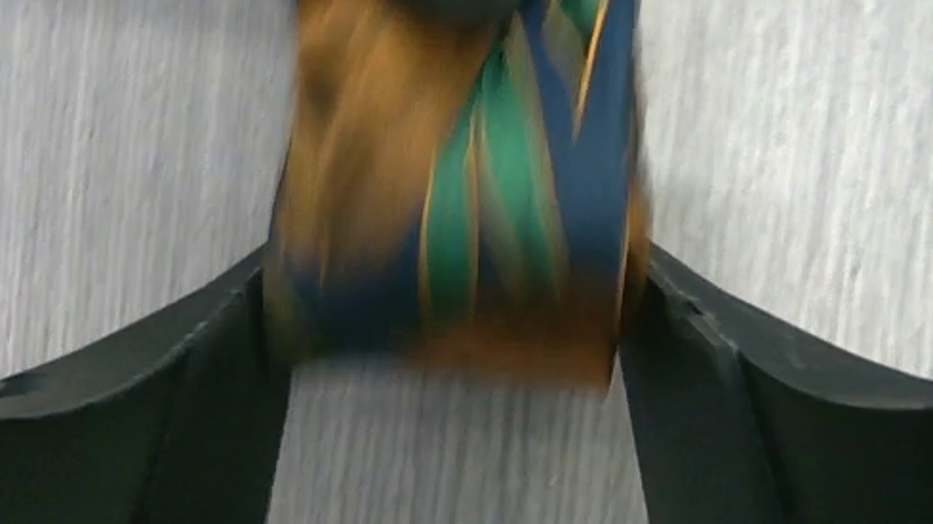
Input: Fingertips to the necktie at column 457, row 227: how far in inches?
Output: 2.0
